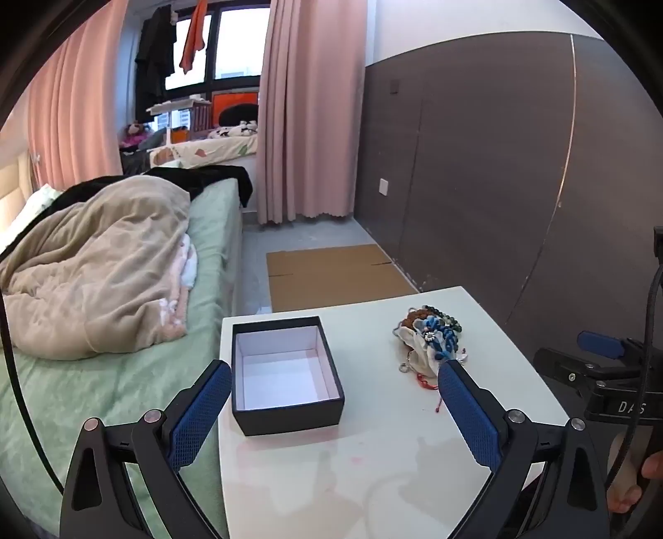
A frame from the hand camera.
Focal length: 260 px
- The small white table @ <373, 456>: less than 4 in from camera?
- no
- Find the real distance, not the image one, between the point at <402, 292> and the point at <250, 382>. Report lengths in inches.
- The Euclidean distance from the point at <402, 292> to the point at <250, 382> measures 39.3 in.
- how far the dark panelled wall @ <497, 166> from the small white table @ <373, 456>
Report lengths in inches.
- The segment joining the dark panelled wall @ <497, 166> and the small white table @ <373, 456> has a length of 33.6 in.
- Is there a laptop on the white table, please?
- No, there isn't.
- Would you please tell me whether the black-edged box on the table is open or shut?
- The box is open at the top.
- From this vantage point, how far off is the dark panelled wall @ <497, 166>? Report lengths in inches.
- Along the camera's viewing axis, the dark panelled wall @ <497, 166> is 24.8 in out.
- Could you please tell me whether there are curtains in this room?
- Yes, there are pink curtains hanging in the room.
